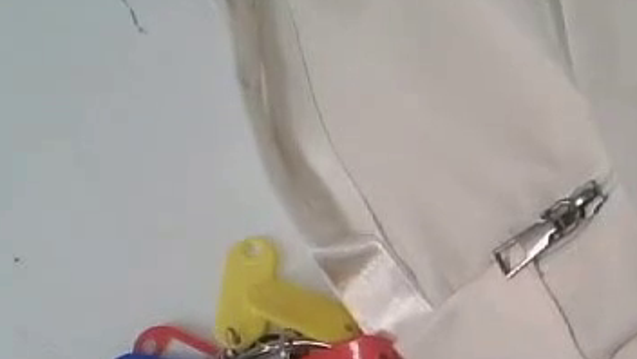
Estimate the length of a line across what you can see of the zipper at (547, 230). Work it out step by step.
Actual span ≈ 4.3 cm
Edge pixels: (500, 266), (603, 189)
Span in pixels = √((603 − 500)² + (266 − 189)²) = 129 px
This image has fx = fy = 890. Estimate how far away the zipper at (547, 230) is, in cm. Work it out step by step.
Distance from the camera = focal length × actual span ÷ span in pixels = 890 × 4.3 ÷ 129 = 29.7 cm
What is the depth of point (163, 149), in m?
0.393
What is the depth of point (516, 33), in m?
0.284
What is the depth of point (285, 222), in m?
0.375
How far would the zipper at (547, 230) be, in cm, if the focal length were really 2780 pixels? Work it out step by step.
Distance from the camera = focal length × actual span ÷ span in pixels = 2780 × 4.3 ÷ 129 = 92.7 cm
